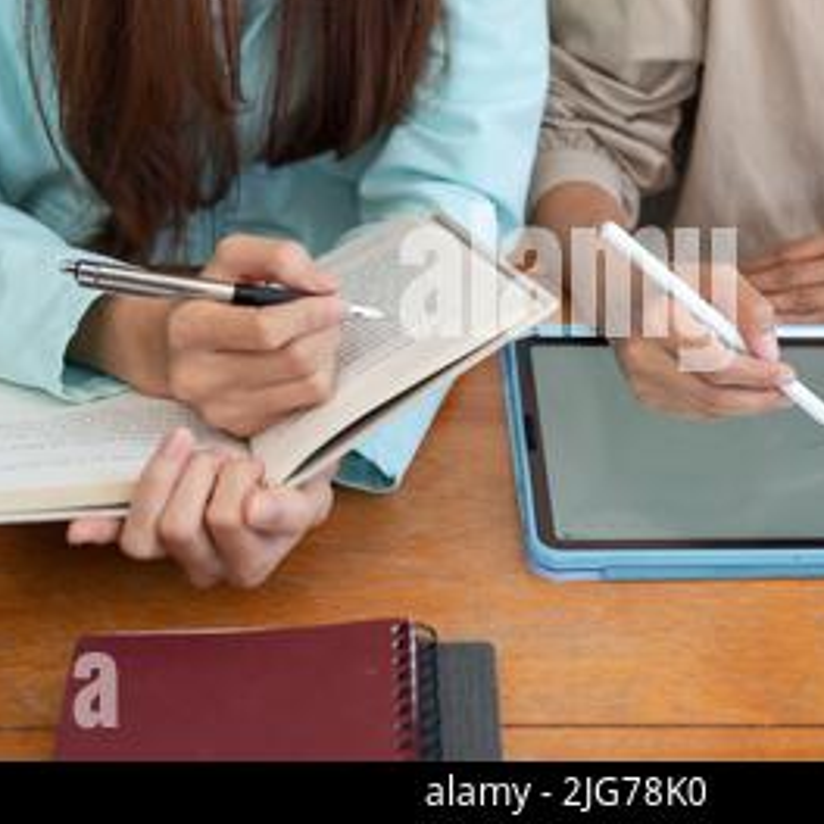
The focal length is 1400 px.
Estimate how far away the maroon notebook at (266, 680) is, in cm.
65.8
